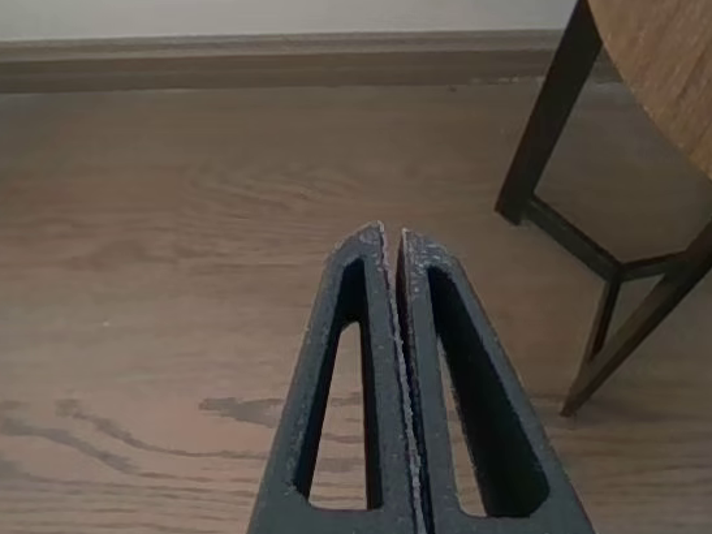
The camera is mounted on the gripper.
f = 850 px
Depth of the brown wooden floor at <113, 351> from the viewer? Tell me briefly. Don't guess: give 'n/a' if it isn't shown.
It's 85.6 cm away.
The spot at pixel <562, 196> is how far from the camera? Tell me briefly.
Somewhere near 95.8 cm.
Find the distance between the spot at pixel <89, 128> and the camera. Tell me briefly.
Looks like 96.0 cm.
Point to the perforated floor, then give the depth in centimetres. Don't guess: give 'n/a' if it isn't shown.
n/a
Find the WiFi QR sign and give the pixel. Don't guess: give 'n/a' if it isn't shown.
n/a
